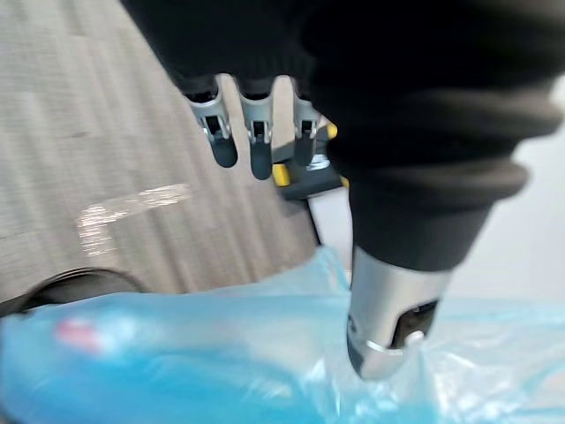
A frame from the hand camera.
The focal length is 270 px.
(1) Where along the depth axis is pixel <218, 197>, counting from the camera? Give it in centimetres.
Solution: The camera is 101.5 centimetres from pixel <218, 197>.
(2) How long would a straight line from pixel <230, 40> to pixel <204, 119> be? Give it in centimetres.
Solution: That's roughly 8.5 centimetres.
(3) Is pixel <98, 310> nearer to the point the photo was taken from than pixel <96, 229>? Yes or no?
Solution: Yes
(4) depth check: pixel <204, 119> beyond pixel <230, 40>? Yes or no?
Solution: Yes
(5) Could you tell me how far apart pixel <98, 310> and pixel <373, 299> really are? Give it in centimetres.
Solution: I get 16.5 centimetres.
